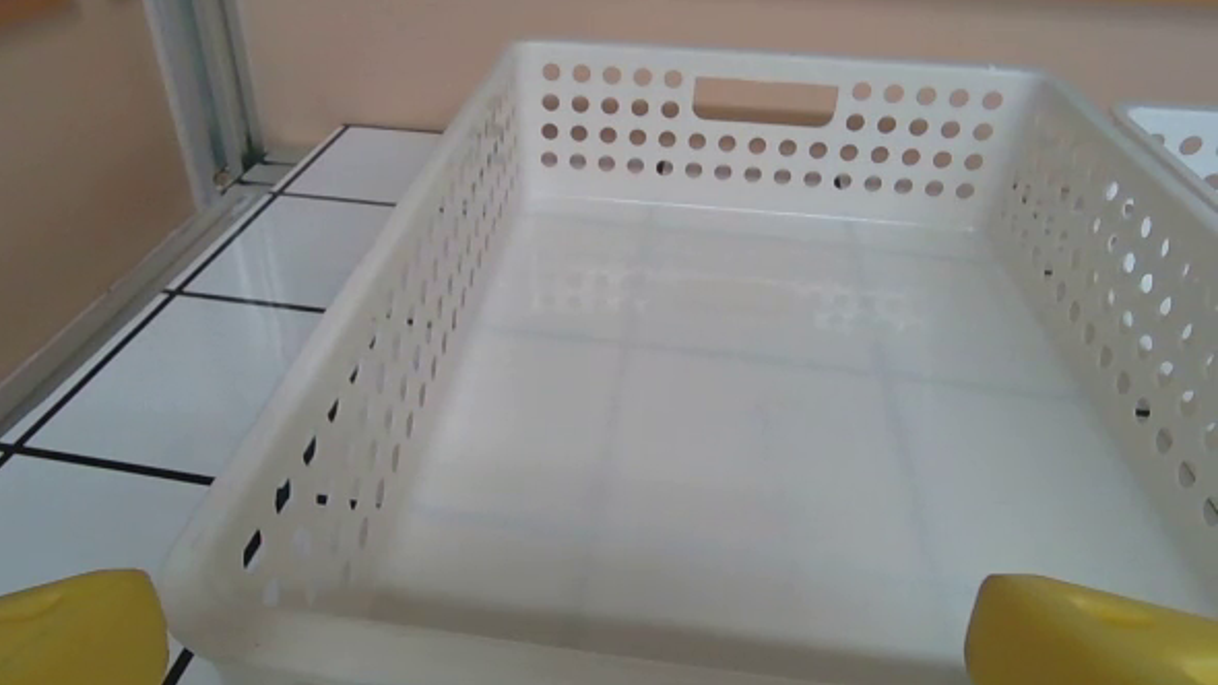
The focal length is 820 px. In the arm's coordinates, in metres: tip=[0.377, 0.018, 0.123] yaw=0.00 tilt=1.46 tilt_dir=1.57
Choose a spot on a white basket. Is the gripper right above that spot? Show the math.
White basket: at (624, 502)
Going straight down, the gripper lands: below the picture
Gap right in the picture ≈ 0.023 m
Gap up in the picture ≈ 0.126 m
Picture right, in the arm's axes = (cos(yaw), sin(yaw)) = (cos(0.00), sin(0.00)) = (1.000, 0.000)
Picture up, in the arm's axes = (-sin(yaw), cos(yaw)) = (0.000, 1.000)
Move = gap right × picture right + gap up × picture up = 0.023 × (1.000, 0.000) + 0.126 × (0.000, 1.000) = (0.023, 0.126) m
Target = tip + move = (0.377, 0.018) + (0.023, 0.126) = (0.400, 0.144) m
Length of the move = √(0.023² + 0.126²) = 0.128 m
Lined up (within 0.02 m)? 0.128 ≥ 0.02, so no
